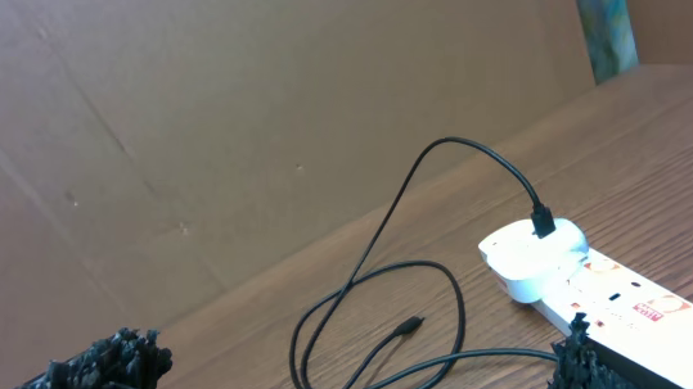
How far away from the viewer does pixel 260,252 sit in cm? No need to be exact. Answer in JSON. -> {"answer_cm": 64}
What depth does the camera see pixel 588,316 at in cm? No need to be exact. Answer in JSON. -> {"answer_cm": 27}
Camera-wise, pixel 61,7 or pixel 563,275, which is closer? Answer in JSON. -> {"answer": "pixel 563,275"}
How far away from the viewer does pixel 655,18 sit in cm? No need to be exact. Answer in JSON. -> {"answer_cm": 59}
